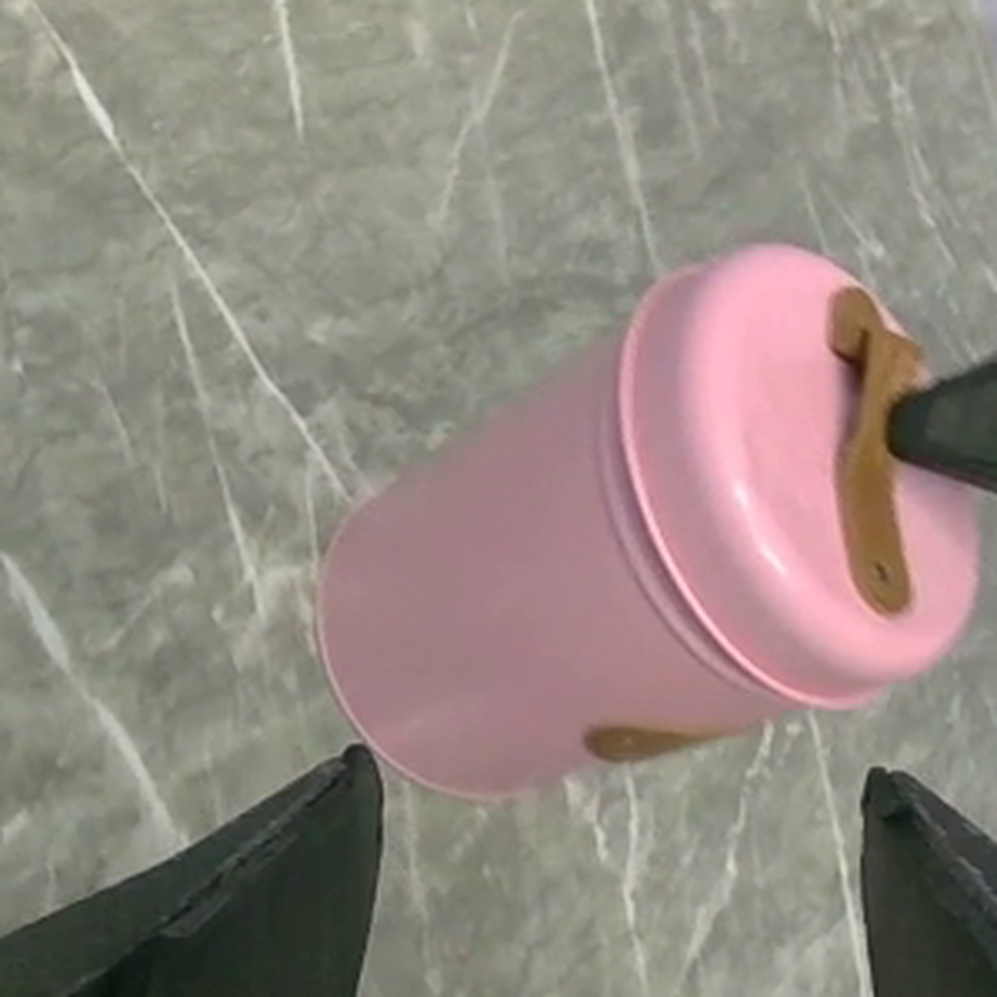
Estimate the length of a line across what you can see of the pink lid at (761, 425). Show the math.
Real size ≈ 10.1 cm
Edges: (679, 275), (900, 679)
Apparent size = √((900 - 679)² + (679 - 275)²) = 460 px
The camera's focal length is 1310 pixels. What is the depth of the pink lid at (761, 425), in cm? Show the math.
Depth = focal length · real size / apparent size = 1310 · 10.1 / 460 = 28.8 cm
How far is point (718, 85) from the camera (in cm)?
57.8
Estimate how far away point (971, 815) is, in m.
0.563
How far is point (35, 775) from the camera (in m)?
0.320
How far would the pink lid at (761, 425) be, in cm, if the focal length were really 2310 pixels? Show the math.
Depth = focal length · real size / apparent size = 2310 · 10.1 / 460 = 50.7 cm
